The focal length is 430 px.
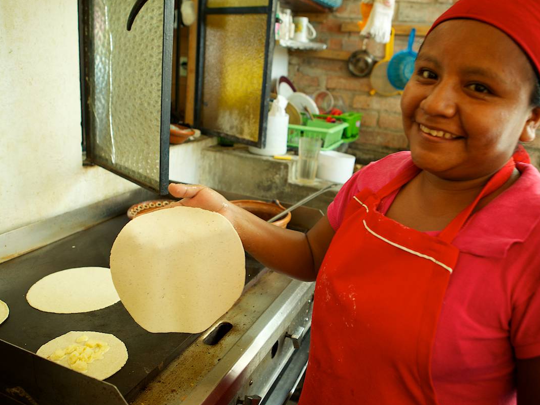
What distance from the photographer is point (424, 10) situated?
3.44m

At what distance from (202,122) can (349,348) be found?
210cm

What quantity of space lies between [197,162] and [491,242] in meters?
2.04

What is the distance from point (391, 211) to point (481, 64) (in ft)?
1.15

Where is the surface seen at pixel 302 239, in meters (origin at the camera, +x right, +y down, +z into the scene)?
(0.09, 0.10, 1.16)

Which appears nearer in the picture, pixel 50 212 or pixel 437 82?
pixel 437 82

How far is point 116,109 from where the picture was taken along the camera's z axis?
1.62 meters

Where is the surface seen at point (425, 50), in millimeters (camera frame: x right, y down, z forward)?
(285, -278, 801)

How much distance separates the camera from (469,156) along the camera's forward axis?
76 cm

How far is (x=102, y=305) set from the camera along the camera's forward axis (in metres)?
1.20

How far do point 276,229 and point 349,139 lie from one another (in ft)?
7.93

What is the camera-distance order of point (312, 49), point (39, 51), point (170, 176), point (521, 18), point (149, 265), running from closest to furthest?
point (521, 18)
point (149, 265)
point (39, 51)
point (170, 176)
point (312, 49)

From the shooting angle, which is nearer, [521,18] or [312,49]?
[521,18]

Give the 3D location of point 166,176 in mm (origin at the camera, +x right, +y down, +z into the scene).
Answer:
(-350, -86, 1467)

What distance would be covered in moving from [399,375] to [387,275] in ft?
0.60

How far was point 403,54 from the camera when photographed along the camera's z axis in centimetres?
343

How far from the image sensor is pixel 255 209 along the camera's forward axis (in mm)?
1821

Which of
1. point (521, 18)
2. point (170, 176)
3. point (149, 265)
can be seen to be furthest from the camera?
point (170, 176)

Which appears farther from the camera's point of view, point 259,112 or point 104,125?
point 259,112

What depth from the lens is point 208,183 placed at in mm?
2674

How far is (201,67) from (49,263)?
1.62 meters

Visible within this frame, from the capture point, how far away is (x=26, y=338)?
1.03 m

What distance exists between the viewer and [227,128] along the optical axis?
8.52 feet
